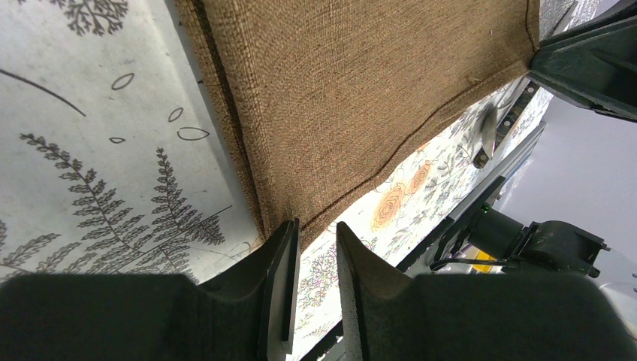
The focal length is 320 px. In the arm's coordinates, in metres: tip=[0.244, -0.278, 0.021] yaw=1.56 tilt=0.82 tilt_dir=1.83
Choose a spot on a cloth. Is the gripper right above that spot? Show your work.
Cloth: pixel (341, 79)
Where the gripper would land: (303, 216)
Gap right in the image ~ 0.021 m
Gap up in the image ~ 0.061 m
Image right, in the arm's axes = (cos(yaw), sin(yaw)) = (cos(1.56), sin(1.56)) = (0.011, 1.000)
Image up, in the arm's axes = (-sin(yaw), cos(yaw)) = (-1.000, 0.011)
Move = gap right * image right + gap up * image up = 0.021 * (0.011, 1.000) + 0.061 * (-1.000, 0.011) = (-0.061, 0.022) m
New position = tip + move = (0.244, -0.278) + (-0.061, 0.022) = (0.183, -0.256) m
Length of the move = sqrt((-0.061)**2 + 0.022**2) = 0.065 m
Lined up (within 0.02 m)? 0.065 >= 0.02, so no
